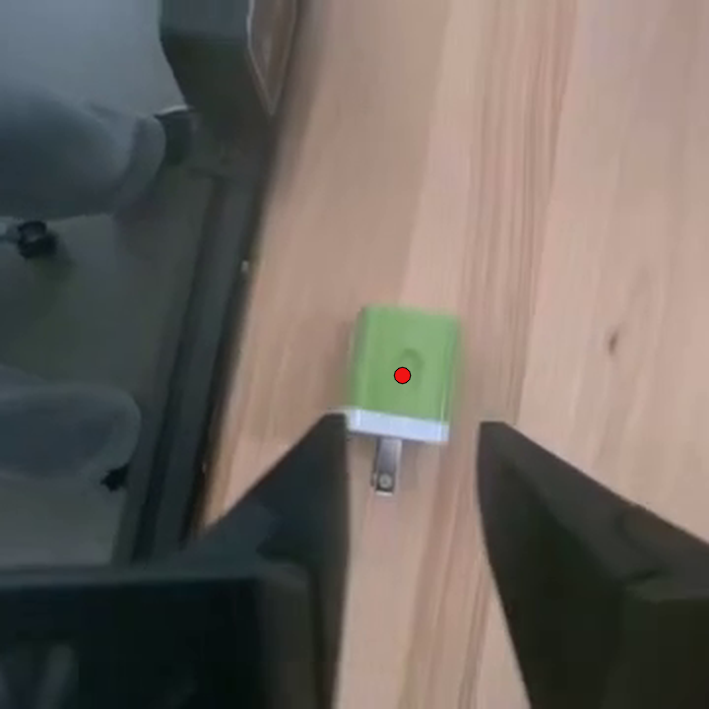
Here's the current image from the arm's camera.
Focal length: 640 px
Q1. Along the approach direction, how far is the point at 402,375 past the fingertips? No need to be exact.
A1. I'd say 8 centimeters.

